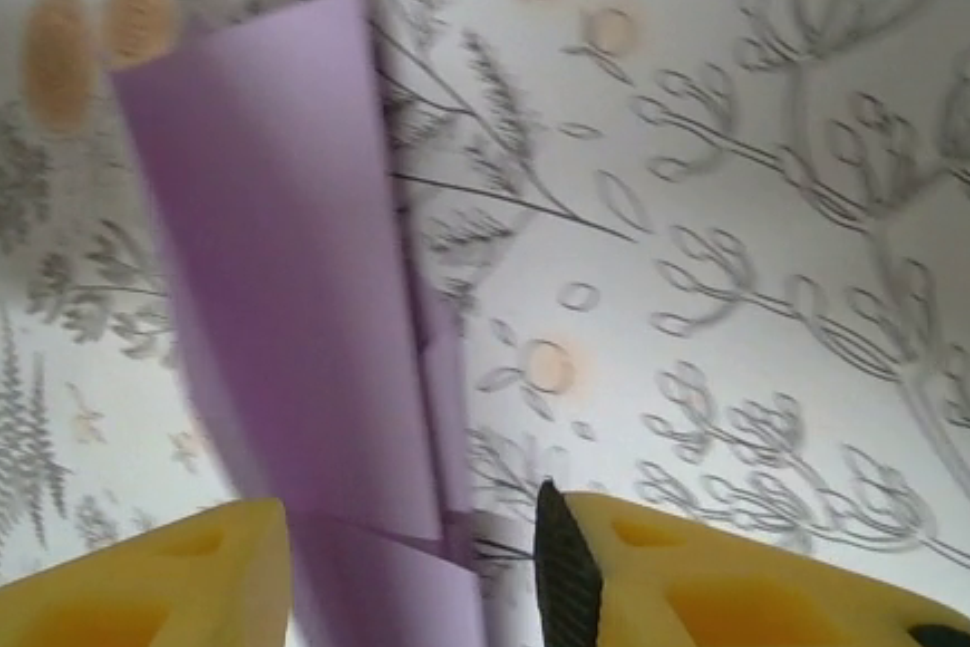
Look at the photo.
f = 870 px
> How far must the jaws travel forward to reach the level of the lavender paper sheet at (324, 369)?
(A) 76mm
(B) 133mm
A
> Must the end effector translate rightward to align with the lavender paper sheet?
(A) No
(B) Yes
A
